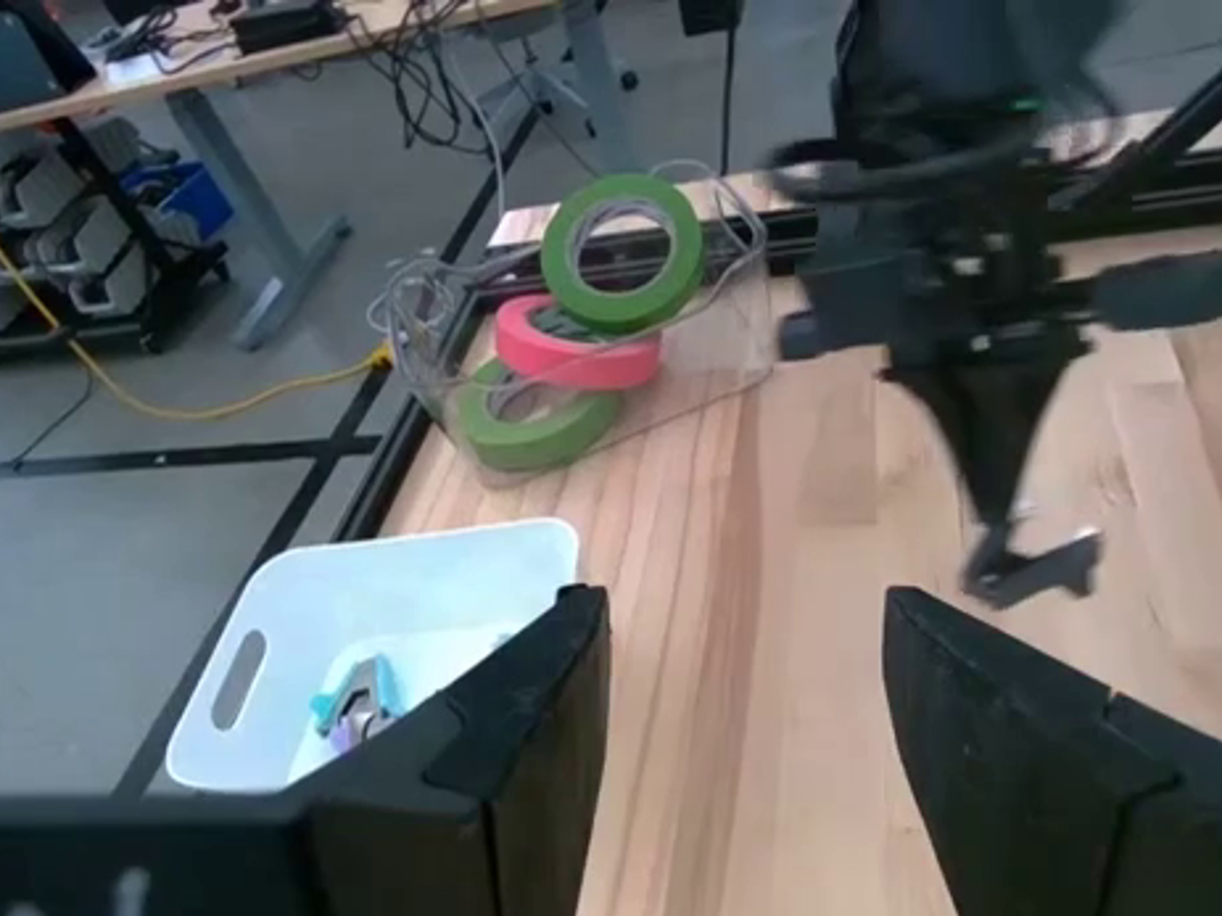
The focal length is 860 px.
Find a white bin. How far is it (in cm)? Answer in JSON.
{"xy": [418, 597], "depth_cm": 49.2}
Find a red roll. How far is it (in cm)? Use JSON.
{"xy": [552, 352], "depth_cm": 58.1}
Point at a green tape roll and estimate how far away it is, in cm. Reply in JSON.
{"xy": [629, 312], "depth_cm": 60.2}
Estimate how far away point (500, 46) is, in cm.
333.5
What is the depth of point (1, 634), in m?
1.968
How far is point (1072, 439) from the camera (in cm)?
50.8
